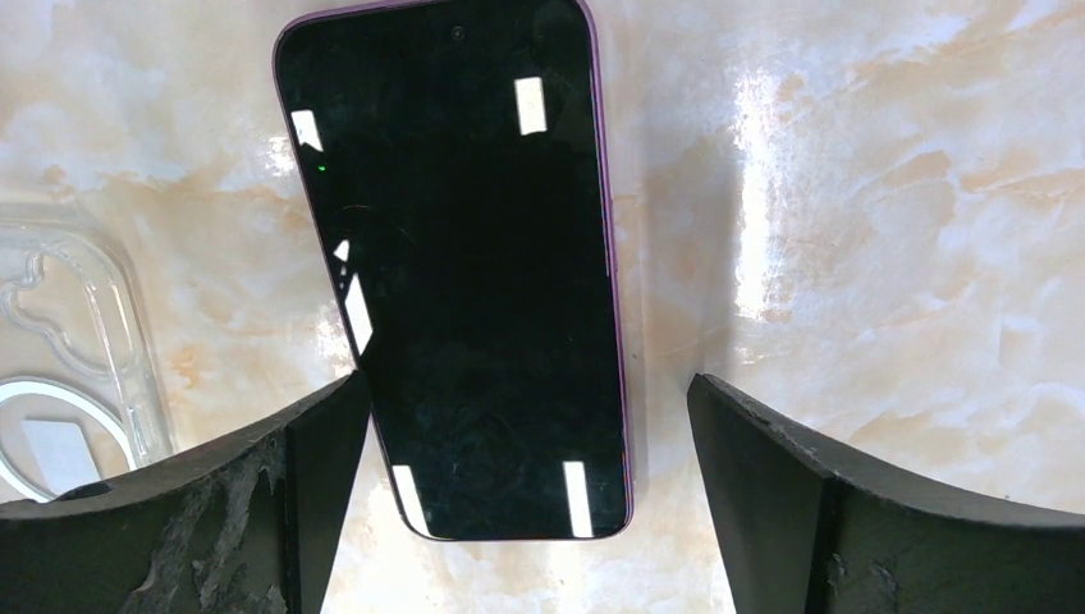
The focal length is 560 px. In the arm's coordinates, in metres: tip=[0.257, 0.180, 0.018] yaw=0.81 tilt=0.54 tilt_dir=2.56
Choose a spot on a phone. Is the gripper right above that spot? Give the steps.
Phone: at (439, 92)
Going straight down, the gripper lands at: (528, 386)
Offset right in the image ≈ -0.018 m
Offset up in the image ≈ 0.073 m
Image right, in the arm's axes = (cos(yaw), sin(yaw)) = (cos(0.81), sin(0.81)) = (0.689, 0.724)
Image up, in the arm's axes = (-sin(yaw), cos(yaw)) = (-0.724, 0.689)
Move = offset right × image right + offset up × image up = -0.018 × (0.689, 0.724) + 0.073 × (-0.724, 0.689) = (-0.065, 0.037) m
Target = tip + move = (0.257, 0.180) + (-0.065, 0.037) = (0.192, 0.217) m
Length of the move = √((-0.065)² + 0.037²) = 0.075 m
Lined up (within 0.02 m)? 0.075 ≥ 0.02, so no
